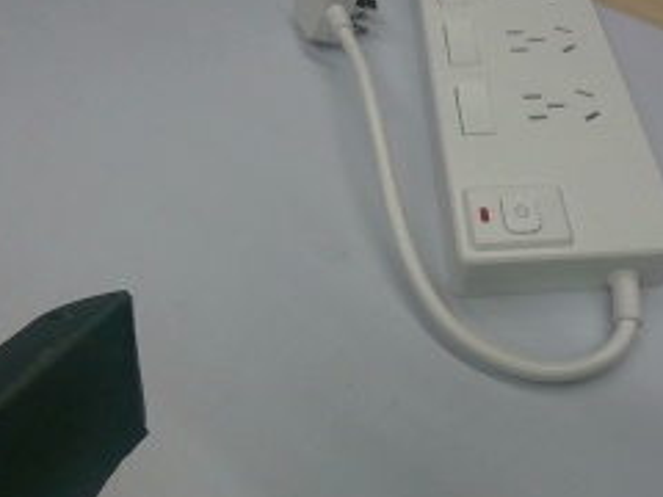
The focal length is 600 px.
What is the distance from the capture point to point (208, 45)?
0.33m

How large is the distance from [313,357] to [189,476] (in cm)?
5.9

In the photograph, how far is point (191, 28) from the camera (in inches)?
13.39

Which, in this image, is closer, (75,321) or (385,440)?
(75,321)

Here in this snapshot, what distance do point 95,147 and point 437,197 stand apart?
0.16 metres

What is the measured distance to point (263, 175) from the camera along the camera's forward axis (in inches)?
10.90

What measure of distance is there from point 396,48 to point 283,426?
0.21 m

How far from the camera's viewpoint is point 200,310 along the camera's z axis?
24.0 centimetres

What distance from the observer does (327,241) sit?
0.25m

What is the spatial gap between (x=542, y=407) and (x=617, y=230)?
0.07m

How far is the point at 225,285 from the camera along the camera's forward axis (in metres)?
0.24

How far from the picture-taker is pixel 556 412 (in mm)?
205

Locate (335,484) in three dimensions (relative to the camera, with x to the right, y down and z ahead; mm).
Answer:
(2, 79, 198)

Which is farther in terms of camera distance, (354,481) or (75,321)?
(354,481)

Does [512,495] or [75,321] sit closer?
[75,321]

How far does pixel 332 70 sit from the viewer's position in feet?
1.03

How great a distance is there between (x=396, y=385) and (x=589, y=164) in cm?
11.6

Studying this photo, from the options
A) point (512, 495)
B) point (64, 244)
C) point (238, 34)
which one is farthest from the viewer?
point (238, 34)

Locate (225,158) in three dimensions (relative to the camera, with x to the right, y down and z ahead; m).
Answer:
(-0.049, -0.041, 0.284)

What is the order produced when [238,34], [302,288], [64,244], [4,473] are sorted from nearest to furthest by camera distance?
[4,473]
[302,288]
[64,244]
[238,34]

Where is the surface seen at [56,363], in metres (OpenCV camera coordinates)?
(-0.032, 0.014, 0.073)

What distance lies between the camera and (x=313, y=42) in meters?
0.33

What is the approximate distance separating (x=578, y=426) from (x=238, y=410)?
0.393ft
